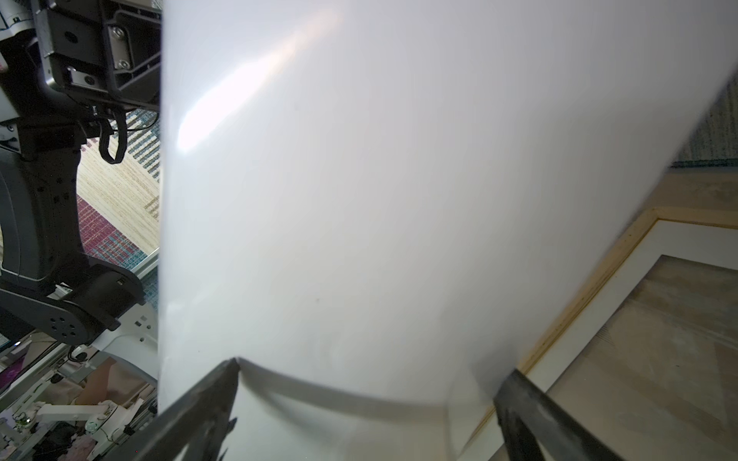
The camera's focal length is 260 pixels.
| point (486, 441) vs point (115, 91) farther | point (486, 441) |
| viewer distance to point (231, 363) | 3 inches |
| farther one between point (59, 318) and point (209, 393) | point (59, 318) |
| point (604, 315) distance from lens | 12 inches |
| point (115, 108) depth (from camera) | 9 inches |
| direct distance point (209, 393)–point (604, 315) | 16 inches |
